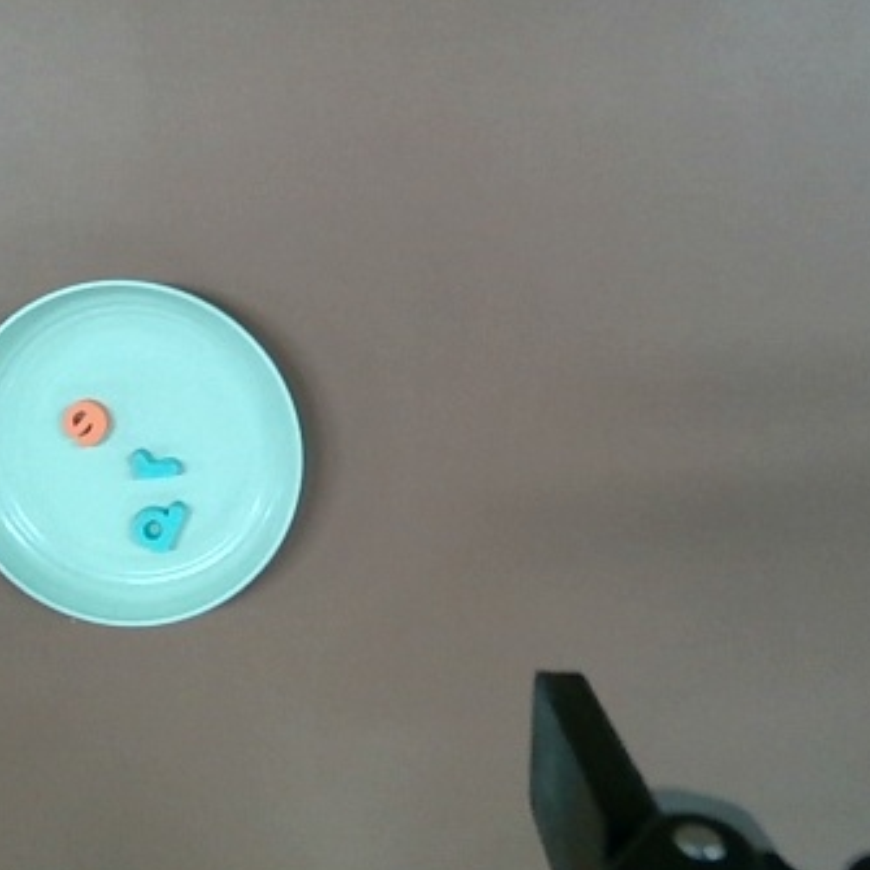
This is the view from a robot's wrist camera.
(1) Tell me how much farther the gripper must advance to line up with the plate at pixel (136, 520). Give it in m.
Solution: 0.410 m
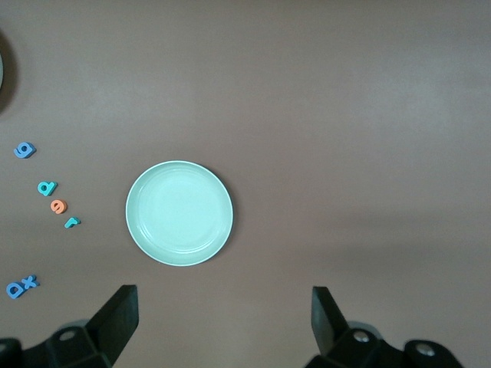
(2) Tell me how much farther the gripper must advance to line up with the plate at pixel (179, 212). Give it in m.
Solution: 0.400 m
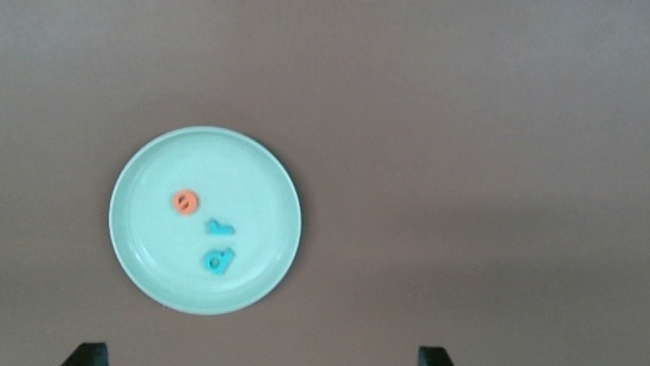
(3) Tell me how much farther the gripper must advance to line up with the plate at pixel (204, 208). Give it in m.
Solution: 0.400 m
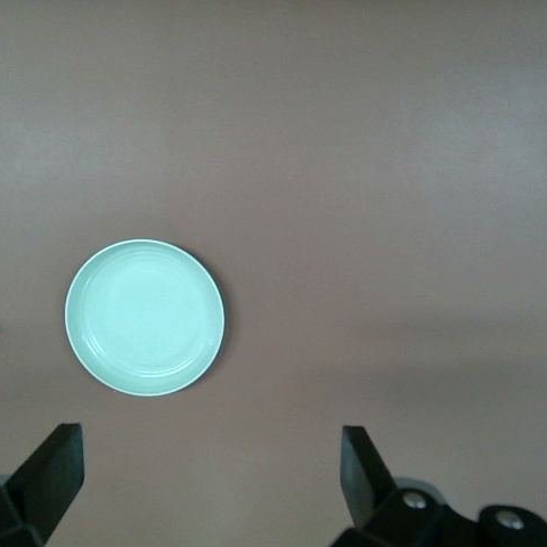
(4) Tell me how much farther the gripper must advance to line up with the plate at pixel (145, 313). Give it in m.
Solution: 0.400 m
